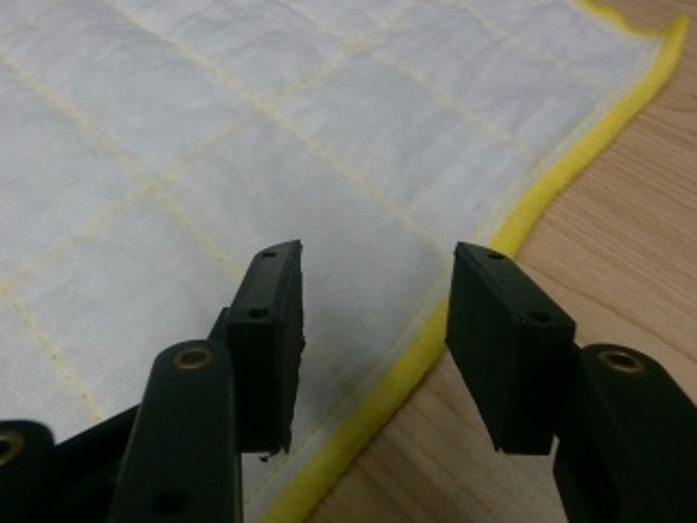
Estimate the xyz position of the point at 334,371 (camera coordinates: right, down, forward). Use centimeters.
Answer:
(-0.4, 2.7, 11.8)

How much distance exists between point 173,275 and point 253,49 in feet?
0.315

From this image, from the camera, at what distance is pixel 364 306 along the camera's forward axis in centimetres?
12.5

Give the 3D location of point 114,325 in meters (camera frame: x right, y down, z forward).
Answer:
(-0.060, 0.017, 0.120)

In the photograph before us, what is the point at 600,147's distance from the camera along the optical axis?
160 mm

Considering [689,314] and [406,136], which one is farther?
[406,136]

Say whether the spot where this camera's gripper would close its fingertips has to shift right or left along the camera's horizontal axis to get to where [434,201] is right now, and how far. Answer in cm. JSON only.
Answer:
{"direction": "right", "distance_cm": 2.1}

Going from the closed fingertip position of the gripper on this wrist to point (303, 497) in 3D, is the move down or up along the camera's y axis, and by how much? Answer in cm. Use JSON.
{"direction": "down", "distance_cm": 4.5}

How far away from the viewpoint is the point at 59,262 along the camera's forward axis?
127mm

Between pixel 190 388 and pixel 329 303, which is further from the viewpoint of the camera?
pixel 329 303

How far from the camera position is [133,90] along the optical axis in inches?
6.28

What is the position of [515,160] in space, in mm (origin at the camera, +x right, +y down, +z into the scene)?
(54, -33, 155)

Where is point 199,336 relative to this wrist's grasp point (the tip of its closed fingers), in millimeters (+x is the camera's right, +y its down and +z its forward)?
(-42, 13, 7)

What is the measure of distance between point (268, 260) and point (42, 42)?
0.489 feet

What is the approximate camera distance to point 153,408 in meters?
0.059

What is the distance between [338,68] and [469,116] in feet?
0.164

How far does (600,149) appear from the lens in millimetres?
159

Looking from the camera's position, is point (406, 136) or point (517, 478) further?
point (406, 136)

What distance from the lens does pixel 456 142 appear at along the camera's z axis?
0.157 metres

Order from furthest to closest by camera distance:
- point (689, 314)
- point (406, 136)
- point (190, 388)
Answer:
point (406, 136) > point (689, 314) > point (190, 388)

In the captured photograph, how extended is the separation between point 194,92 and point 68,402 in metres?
0.104

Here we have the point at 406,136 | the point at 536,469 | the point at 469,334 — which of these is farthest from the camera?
the point at 406,136

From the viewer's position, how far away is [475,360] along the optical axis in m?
0.087

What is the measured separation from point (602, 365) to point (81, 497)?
7.2 cm

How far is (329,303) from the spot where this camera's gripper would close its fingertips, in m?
0.016

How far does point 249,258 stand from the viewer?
128mm

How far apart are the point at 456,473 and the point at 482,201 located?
3.08 inches
